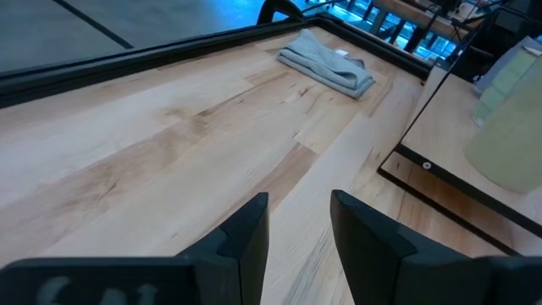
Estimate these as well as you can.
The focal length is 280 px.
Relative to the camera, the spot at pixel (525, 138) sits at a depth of 25.6 cm.
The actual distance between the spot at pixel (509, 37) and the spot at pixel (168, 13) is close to 288.1 cm.
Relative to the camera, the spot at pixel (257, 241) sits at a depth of 7.4 cm.
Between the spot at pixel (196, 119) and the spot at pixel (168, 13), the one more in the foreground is the spot at pixel (196, 119).
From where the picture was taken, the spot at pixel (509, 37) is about 51.9 cm away.
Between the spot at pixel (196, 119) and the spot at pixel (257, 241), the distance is 23.8 cm.
